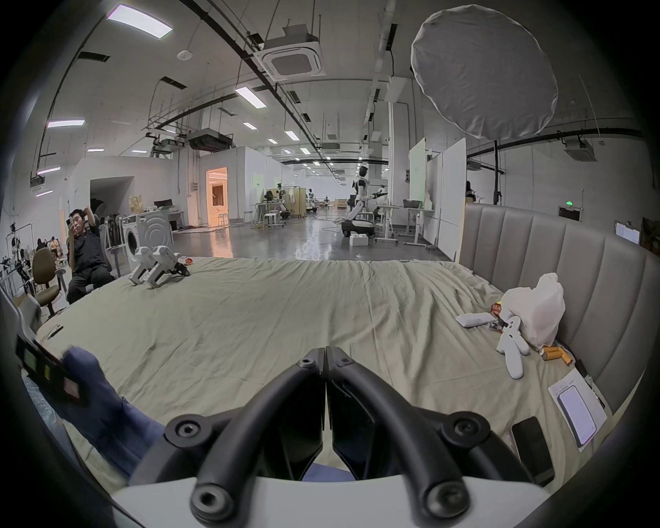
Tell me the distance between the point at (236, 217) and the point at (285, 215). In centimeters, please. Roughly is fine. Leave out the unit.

188

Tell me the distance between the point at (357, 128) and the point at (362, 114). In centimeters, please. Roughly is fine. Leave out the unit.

70

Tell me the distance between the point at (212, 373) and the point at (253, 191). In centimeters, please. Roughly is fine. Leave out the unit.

745

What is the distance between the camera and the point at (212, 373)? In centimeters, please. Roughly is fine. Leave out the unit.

31

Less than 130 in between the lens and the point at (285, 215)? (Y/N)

N

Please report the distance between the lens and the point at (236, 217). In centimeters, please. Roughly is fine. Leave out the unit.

656

